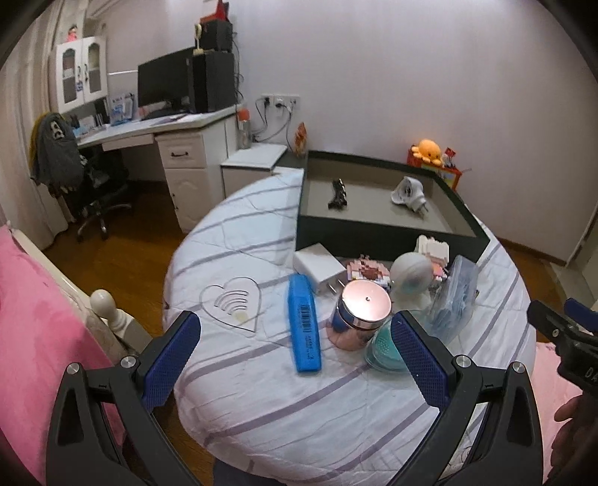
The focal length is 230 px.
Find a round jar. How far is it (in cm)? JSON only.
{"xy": [362, 311], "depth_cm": 16.7}
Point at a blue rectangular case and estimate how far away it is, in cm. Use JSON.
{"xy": [303, 322], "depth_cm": 19.9}
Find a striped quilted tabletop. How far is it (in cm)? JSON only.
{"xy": [299, 404], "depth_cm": 15.1}
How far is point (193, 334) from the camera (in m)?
0.096
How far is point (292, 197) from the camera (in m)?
0.383
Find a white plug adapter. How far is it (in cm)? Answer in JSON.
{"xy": [318, 268], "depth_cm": 24.1}
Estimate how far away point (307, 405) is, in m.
0.151
